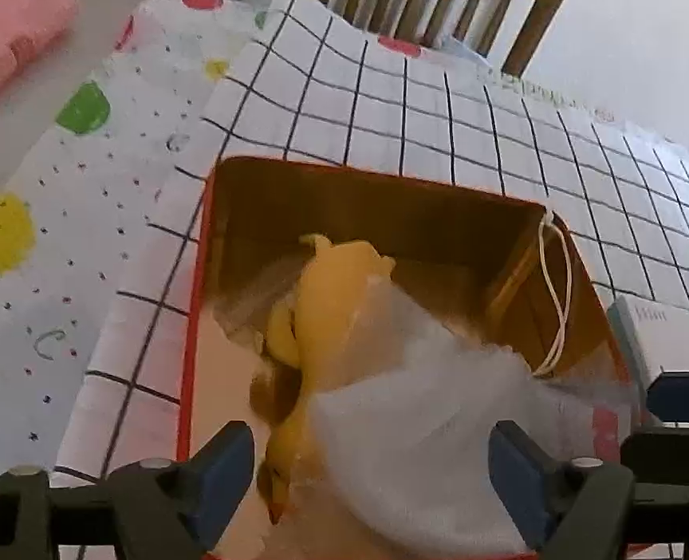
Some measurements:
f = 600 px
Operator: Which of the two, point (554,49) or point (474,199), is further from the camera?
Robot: Point (554,49).
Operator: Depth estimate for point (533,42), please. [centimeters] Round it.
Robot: Approximately 99 centimeters.
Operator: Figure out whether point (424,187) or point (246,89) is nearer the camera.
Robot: Point (424,187).
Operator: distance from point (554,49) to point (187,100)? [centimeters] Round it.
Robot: Approximately 104 centimeters.
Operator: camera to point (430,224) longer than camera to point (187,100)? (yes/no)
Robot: No.
